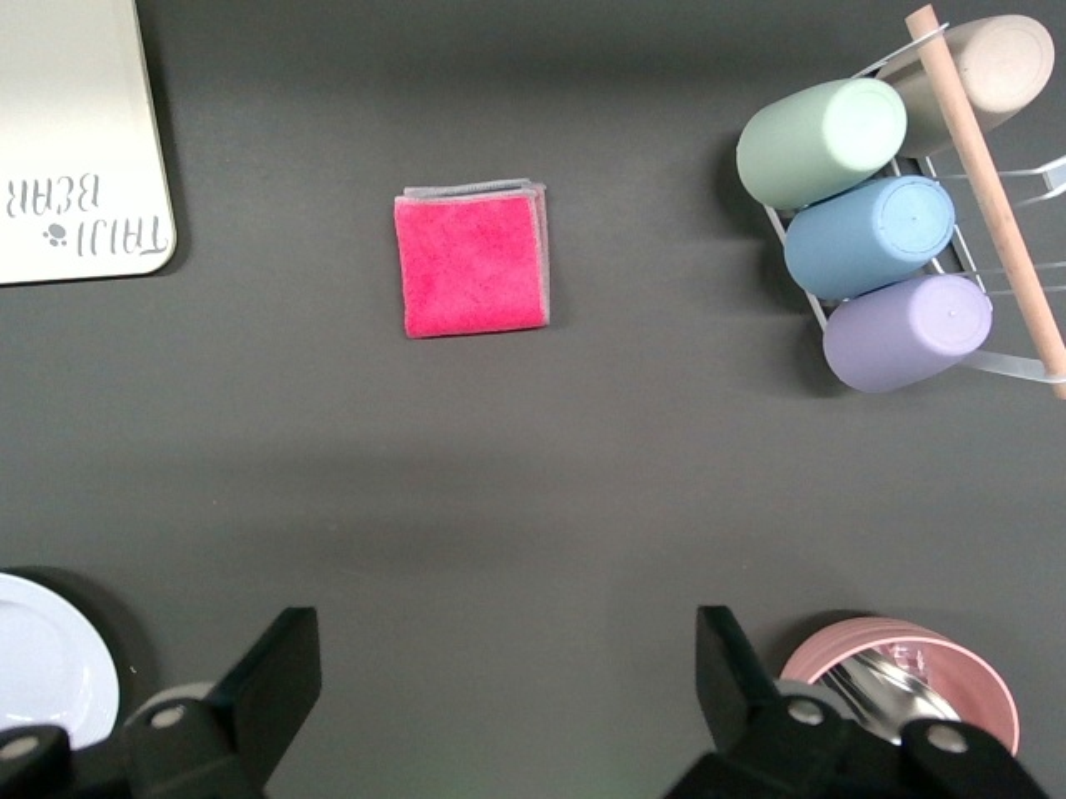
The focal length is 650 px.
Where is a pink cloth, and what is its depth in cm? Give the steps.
Position in the image: (472, 240)
Opposite edges: (400, 264), (546, 253)
Span in pixels = √((546 − 400)² + (264 − 253)²) = 146 px
Real span ≈ 12.1 cm
Distance from the camera = focal length × real span / span in pixels = 650 × 12.1 / 146 = 53.9 cm
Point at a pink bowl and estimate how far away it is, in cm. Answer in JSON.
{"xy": [978, 694], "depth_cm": 52.9}
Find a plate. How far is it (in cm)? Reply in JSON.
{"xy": [57, 666], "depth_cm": 60.9}
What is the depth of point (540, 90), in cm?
52.1
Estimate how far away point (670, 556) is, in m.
0.595
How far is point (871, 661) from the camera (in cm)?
55.8
